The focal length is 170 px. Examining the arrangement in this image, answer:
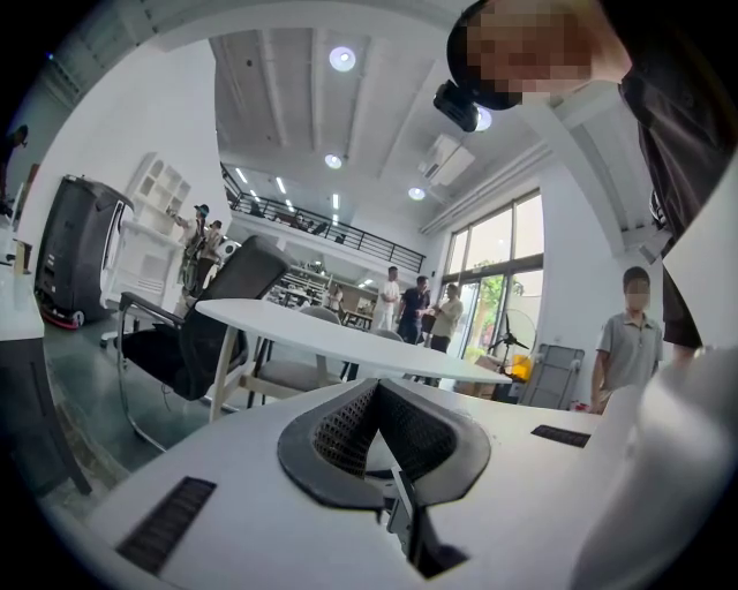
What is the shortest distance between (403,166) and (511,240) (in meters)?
3.879

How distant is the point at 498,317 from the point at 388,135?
5451 millimetres

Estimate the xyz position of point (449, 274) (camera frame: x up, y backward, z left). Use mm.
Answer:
(567, -5065, -2362)

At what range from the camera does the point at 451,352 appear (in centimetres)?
396.7

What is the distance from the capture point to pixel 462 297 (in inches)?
168.63

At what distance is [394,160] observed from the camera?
15.201 feet

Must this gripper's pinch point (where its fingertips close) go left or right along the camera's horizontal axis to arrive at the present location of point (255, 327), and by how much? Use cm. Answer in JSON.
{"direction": "left", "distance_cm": 26.8}

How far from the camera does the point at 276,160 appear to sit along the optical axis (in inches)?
185.00

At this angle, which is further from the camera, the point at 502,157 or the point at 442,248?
the point at 442,248

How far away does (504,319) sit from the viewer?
9.447 feet

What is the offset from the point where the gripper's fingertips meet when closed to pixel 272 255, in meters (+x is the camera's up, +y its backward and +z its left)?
(0.187, -0.443, 0.356)

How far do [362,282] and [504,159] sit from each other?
18.421 ft

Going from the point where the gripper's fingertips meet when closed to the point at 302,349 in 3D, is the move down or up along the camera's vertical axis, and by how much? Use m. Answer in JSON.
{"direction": "down", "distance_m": 0.075}

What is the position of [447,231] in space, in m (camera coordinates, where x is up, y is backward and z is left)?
(2.111, -5.427, -2.563)

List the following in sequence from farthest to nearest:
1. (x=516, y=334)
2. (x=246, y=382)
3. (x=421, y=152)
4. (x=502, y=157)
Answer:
(x=421, y=152), (x=502, y=157), (x=516, y=334), (x=246, y=382)

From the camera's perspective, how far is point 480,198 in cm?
377.7

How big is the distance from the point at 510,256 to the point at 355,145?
17.404 feet

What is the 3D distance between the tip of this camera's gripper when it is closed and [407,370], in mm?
379

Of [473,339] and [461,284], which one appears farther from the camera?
[461,284]

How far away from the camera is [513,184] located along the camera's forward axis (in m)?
2.931

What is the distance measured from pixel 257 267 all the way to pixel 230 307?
0.183 m

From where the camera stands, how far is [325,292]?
535.8cm

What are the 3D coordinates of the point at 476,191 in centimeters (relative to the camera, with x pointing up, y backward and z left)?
(258.0, -365.3, -265.2)

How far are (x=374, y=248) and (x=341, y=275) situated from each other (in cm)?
155.8

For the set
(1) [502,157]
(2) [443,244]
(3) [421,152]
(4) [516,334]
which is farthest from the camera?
(2) [443,244]

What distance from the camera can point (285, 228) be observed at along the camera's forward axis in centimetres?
508.5

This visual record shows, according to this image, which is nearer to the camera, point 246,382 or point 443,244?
point 246,382
